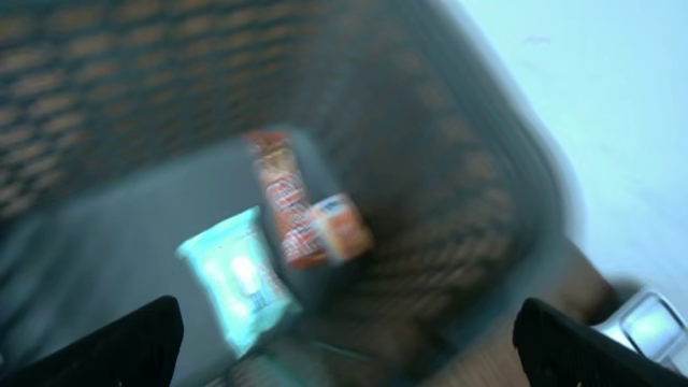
Horizontal direction the green packet seen at column 226, row 253 must be moved in the image to align with the gripper: right.
The orange-red snack packet seen at column 271, row 148 is out of line with the gripper, and to fix that it must be moved in the image to the right.
The green packet seen at column 226, row 253 is the target; the vertical direction the orange-red snack packet seen at column 271, row 148 needs to travel in the image is down.
